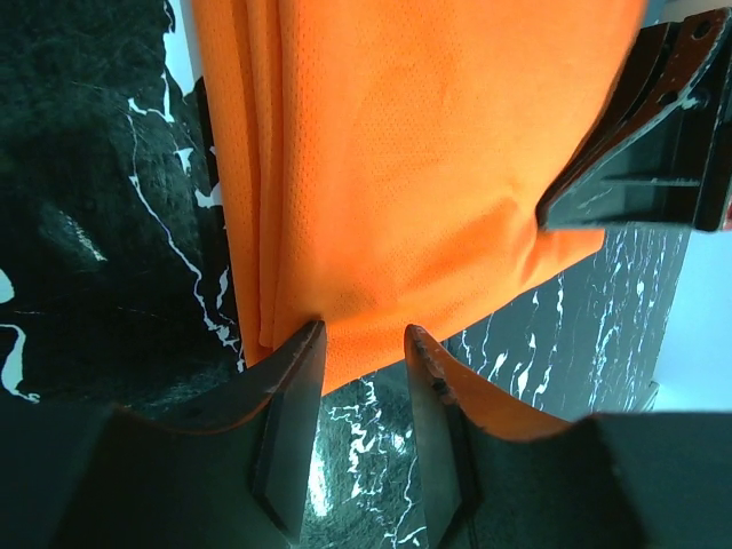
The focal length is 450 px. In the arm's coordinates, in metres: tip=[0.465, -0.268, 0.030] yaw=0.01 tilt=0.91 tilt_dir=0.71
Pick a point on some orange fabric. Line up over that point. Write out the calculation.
Orange fabric: at (392, 136)
Where the gripper would land: (344, 328)
Error right in the image ≈ 0.020 m
Error up in the image ≈ 0.064 m
Image right, in the arm's axes = (cos(yaw), sin(yaw)) = (cos(0.01), sin(0.01)) = (1.000, 0.010)
Image up, in the arm's axes = (-sin(yaw), cos(yaw)) = (-0.010, 1.000)
Move = error right * image right + error up * image up = 0.020 * (1.000, 0.010) + 0.064 * (-0.010, 1.000) = (0.019, 0.064) m
New position = tip + move = (0.465, -0.268) + (0.019, 0.064) = (0.484, -0.204) m
Distance to move = sqrt(0.019^2 + 0.064^2) = 0.067 m
Lined up to begin with (within 0.02 m)? 0.067 >= 0.02, so no
